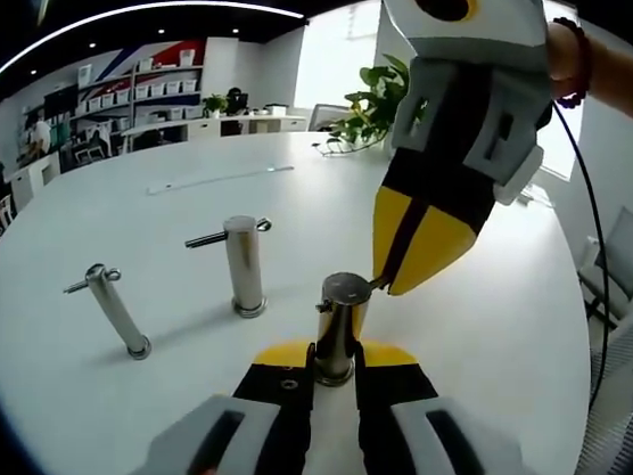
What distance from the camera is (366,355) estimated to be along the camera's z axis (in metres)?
0.089

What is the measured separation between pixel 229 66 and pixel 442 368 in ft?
19.400

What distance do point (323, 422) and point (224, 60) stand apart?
19.428ft

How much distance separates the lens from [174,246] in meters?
0.212

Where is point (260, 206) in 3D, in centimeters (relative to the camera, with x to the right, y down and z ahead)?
(-7.4, -4.0, 30.7)

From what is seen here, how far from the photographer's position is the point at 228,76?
421.4 cm

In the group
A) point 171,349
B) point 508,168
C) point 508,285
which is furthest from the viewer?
point 508,285

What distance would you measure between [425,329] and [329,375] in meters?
0.081

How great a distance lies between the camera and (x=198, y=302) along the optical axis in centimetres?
15.7

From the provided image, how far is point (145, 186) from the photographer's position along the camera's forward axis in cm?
35.6

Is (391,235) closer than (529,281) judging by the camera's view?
Yes

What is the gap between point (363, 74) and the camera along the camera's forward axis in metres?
0.671

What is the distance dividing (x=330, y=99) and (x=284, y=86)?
4.834ft

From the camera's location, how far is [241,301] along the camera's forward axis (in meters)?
0.148

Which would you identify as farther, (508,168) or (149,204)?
(149,204)

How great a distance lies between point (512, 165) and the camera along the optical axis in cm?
6.9

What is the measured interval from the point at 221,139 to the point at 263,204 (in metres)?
0.685

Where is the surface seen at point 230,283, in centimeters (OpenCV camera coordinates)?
(-6.8, 3.6, 17.9)

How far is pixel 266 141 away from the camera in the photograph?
0.805 m

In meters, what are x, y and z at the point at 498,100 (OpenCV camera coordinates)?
(0.079, -0.061, 0.071)

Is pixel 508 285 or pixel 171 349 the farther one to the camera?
pixel 508 285

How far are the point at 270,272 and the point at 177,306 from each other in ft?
0.268

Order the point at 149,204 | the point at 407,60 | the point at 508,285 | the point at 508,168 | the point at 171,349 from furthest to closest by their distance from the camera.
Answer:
the point at 407,60
the point at 149,204
the point at 508,285
the point at 171,349
the point at 508,168
